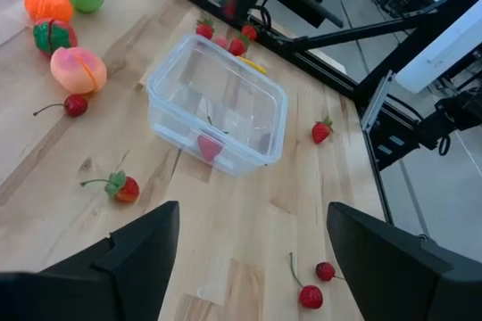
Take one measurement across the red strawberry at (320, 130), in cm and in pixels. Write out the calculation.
Physical size: about 4.0 cm
Endpoints: (312, 136), (331, 124)
Size in pixels = sqrt((331 - 312)^2 + (136 - 124)^2) = 22 px
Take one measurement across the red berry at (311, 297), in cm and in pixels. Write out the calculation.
Physical size: about 2.4 cm
Endpoints: (299, 297), (322, 297)
Size in pixels = 322 - 299 = 23 px
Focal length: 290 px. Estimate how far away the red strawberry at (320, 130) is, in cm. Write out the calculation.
Distance = focal length * physical size / size in pixels = 290 * 4.0 / 22 = 52.7 cm
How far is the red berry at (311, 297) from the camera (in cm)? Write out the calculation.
Distance = focal length * physical size / size in pixels = 290 * 2.4 / 23 = 30.3 cm
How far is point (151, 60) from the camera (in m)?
0.434
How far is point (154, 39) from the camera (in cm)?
46.9
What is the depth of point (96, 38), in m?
0.403
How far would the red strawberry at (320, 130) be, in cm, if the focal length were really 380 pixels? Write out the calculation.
Distance = focal length * physical size / size in pixels = 380 * 4.0 / 22 = 69.1 cm
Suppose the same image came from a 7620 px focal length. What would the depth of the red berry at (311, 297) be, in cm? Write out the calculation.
Distance = focal length * physical size / size in pixels = 7620 * 2.4 / 23 = 795.1 cm
